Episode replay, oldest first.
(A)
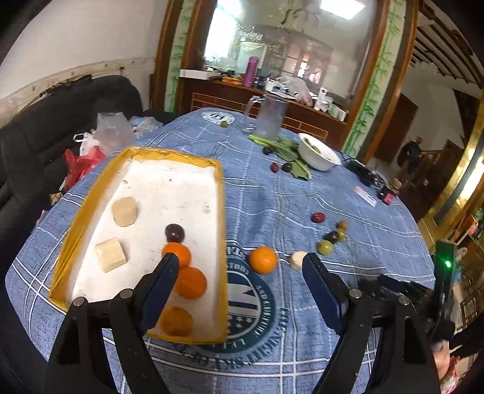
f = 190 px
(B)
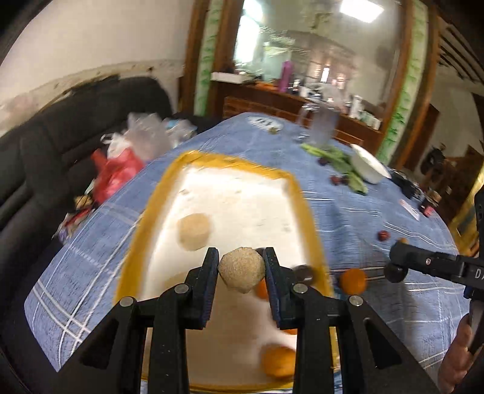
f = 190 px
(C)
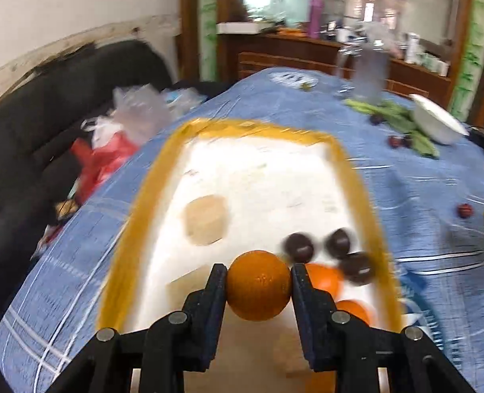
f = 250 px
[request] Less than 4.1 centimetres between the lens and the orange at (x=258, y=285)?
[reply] no
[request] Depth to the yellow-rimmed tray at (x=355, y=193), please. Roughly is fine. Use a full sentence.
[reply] The camera sees the yellow-rimmed tray at (x=355, y=193) at a depth of 22 centimetres.
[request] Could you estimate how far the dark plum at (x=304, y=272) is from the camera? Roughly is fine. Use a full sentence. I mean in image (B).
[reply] The z-distance from the camera to the dark plum at (x=304, y=272) is 18 centimetres.
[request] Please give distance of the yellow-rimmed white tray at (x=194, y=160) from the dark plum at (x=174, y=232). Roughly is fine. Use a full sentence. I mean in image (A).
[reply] Between the yellow-rimmed white tray at (x=194, y=160) and the dark plum at (x=174, y=232), the distance is 16 centimetres.
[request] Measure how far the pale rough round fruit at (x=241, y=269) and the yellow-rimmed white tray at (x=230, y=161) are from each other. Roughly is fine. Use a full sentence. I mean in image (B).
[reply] The distance of the pale rough round fruit at (x=241, y=269) from the yellow-rimmed white tray at (x=230, y=161) is about 22 centimetres.
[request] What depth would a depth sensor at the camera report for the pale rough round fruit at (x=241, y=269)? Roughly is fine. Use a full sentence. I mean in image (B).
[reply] The pale rough round fruit at (x=241, y=269) has a depth from the camera of 11 centimetres.
